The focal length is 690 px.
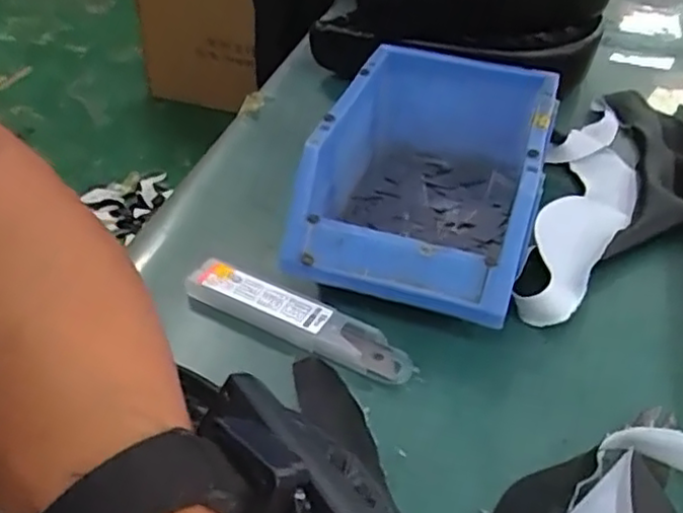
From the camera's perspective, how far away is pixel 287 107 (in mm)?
557

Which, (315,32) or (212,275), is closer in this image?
(212,275)

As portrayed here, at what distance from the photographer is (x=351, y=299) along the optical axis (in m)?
0.369

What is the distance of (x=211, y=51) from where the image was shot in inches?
73.54

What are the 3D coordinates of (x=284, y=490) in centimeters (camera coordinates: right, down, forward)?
(-1.6, 6.4, 19.2)

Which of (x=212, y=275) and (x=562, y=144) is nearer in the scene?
(x=212, y=275)

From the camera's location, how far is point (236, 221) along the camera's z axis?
44.1 centimetres

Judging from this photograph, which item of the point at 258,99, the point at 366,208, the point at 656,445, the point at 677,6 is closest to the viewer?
the point at 656,445

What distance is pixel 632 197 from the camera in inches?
18.30

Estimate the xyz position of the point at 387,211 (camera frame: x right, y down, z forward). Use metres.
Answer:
(0.029, -0.028, 0.434)

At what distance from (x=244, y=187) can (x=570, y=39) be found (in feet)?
0.918

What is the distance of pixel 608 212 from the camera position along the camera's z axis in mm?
436

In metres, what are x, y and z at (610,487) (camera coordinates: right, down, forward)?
(0.109, 0.093, 0.280)

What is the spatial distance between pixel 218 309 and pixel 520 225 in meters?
0.163

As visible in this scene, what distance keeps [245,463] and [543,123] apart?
0.897 ft

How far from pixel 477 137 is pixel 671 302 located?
167 millimetres

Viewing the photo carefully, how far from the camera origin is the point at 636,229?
1.398 feet

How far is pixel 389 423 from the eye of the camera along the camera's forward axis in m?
0.321

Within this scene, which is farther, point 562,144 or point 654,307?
point 562,144

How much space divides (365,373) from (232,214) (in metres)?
0.159

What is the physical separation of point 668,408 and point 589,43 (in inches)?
12.41

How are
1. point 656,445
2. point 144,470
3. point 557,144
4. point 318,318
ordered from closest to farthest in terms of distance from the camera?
1. point 144,470
2. point 656,445
3. point 318,318
4. point 557,144

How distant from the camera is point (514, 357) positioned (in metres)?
0.356
